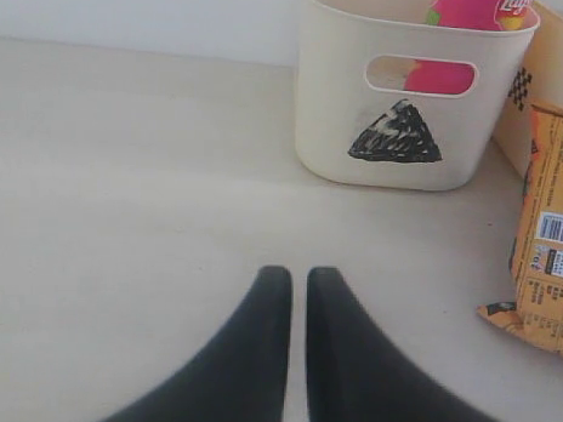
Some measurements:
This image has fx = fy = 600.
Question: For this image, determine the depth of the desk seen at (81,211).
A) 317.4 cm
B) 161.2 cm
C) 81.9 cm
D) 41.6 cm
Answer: D) 41.6 cm

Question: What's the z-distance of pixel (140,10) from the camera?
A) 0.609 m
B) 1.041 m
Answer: A) 0.609 m

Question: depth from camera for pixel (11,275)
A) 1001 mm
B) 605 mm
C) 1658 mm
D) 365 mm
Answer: D) 365 mm

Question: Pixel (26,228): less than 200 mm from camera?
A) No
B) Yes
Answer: A) No

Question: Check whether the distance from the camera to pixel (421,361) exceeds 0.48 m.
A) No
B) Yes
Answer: A) No

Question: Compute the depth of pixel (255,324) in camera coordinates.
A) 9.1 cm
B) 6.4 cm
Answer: A) 9.1 cm

